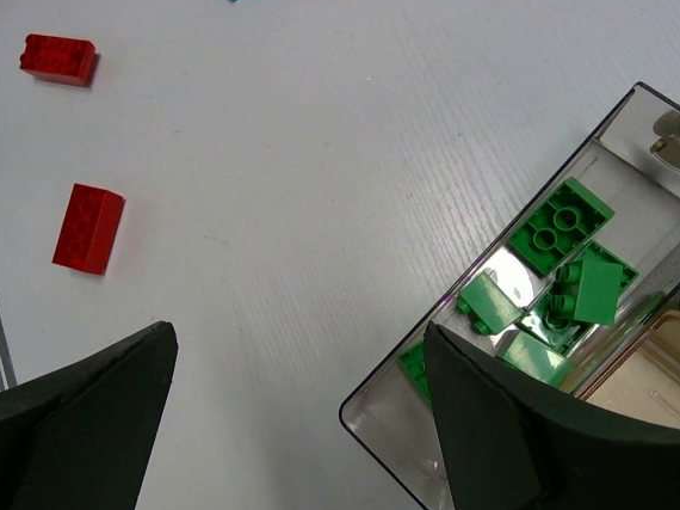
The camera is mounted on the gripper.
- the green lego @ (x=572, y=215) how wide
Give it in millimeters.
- About 32 millimetres
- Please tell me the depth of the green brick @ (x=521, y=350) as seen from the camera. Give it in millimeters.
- About 253 millimetres
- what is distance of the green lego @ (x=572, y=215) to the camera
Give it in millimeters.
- About 267 millimetres
